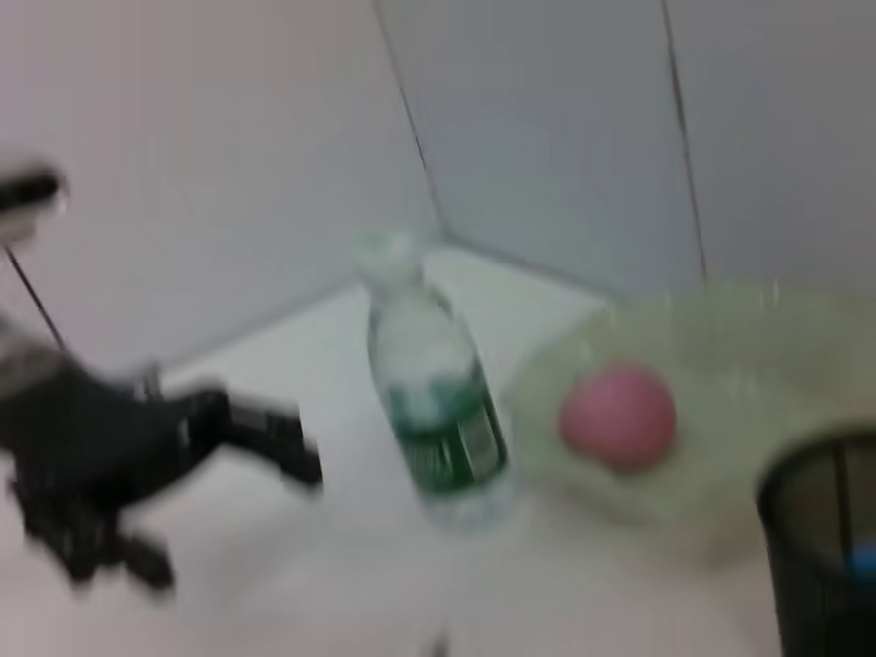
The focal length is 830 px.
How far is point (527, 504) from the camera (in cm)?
49.3
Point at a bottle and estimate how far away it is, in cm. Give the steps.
Position in the image: (430, 382)
Edge pixels: (380, 396), (479, 363)
Apparent size = √((479 - 380)² + (396 - 363)²) = 104 px
Real size ≈ 5.7 cm
Depth = focal length × real size / apparent size = 830 × 5.7 / 104 = 45.5 cm
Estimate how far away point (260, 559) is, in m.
0.519
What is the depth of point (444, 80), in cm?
77.1
